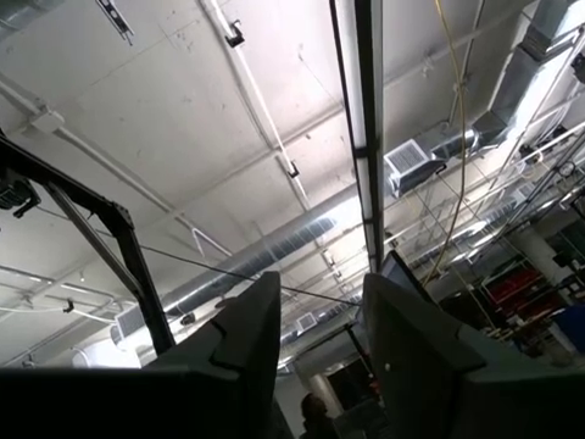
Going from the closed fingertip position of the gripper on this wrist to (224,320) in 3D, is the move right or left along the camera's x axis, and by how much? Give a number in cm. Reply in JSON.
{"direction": "left", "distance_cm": 2.2}

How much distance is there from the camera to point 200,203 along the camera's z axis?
11.406 ft

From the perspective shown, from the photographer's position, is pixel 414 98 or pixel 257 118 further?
pixel 414 98

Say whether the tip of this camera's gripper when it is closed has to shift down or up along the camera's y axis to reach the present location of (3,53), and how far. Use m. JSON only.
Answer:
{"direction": "up", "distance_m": 0.807}

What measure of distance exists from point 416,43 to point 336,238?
2.53 m

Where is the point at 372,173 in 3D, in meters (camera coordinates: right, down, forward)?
(0.552, -0.316, 2.767)

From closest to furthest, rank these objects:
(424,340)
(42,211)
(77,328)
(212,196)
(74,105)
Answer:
1. (424,340)
2. (74,105)
3. (42,211)
4. (212,196)
5. (77,328)

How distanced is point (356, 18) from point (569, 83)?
13.971 feet

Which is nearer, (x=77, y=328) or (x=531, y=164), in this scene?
(x=77, y=328)

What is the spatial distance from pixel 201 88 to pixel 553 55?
3.21 metres

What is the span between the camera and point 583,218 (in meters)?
5.84

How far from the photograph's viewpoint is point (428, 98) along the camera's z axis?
376.1 centimetres

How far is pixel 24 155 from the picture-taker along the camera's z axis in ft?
2.25

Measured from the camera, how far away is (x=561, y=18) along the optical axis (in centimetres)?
329.1

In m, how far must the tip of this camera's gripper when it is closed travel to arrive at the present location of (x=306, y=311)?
5.93

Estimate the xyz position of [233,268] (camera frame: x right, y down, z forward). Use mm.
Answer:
(-624, 520, 4179)

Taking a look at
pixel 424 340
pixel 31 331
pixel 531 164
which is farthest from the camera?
pixel 531 164

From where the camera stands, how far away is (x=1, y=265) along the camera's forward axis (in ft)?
9.76

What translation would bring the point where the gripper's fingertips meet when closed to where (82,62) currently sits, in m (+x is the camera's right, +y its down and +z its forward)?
(-1.116, -0.843, 1.956)

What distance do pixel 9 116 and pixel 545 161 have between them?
637.1cm

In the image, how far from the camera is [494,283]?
19.761 feet

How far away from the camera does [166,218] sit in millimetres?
3432

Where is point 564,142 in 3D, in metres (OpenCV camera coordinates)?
(3.751, -1.066, 5.492)

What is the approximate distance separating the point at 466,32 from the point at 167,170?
2679 mm

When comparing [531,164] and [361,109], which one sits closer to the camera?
[361,109]

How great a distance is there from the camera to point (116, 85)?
7.425 feet

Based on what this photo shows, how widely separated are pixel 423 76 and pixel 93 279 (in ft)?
11.56
